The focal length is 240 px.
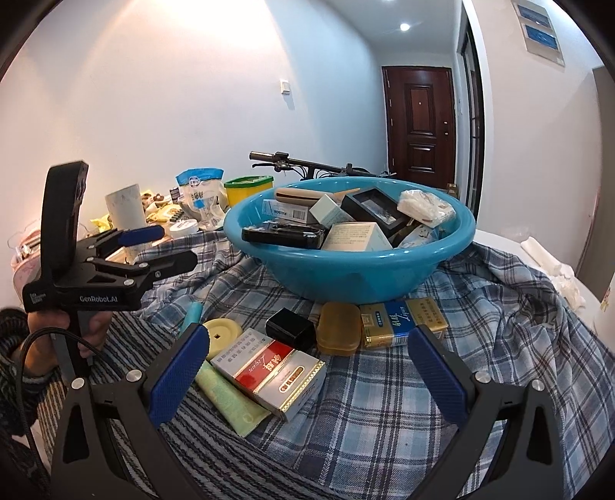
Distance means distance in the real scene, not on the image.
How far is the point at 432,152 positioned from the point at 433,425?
4123 mm

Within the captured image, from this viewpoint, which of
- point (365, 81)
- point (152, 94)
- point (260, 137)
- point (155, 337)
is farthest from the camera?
point (365, 81)

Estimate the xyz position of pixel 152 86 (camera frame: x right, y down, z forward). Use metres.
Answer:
(-0.579, -0.640, 0.565)

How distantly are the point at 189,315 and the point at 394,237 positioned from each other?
0.257m

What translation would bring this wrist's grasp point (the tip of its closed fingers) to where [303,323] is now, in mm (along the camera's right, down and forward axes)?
(-3, 25, 84)

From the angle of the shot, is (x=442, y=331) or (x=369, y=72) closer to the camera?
(x=442, y=331)

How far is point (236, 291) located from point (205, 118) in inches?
35.26

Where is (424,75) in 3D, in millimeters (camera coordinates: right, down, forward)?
(1905, -2943, 2615)

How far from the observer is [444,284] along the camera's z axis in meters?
0.283

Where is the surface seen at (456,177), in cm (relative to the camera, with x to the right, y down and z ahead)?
(236.5, -124.9, 303.5)

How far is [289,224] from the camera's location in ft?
0.977

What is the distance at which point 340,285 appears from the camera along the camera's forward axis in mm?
224

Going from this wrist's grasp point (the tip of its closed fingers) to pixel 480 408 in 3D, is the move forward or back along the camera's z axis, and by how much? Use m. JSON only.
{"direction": "back", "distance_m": 0.084}

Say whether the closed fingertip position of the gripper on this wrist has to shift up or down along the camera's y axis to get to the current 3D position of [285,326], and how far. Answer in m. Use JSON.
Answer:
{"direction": "down", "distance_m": 0.027}

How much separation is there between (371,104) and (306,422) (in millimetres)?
3433

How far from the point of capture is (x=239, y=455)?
0.359ft

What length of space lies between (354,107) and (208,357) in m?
2.671

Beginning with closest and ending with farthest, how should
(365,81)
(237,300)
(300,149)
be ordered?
1. (237,300)
2. (300,149)
3. (365,81)

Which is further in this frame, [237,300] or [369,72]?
[369,72]

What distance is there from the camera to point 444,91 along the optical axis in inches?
102.04

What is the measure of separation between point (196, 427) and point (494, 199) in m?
1.635

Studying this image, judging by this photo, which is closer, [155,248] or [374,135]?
[155,248]

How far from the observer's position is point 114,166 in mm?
560

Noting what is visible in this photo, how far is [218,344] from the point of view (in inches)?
8.73

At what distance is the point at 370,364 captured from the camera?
0.650 ft

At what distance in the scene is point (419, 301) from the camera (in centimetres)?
23.7

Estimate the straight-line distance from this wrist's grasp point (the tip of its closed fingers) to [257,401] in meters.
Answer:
0.095
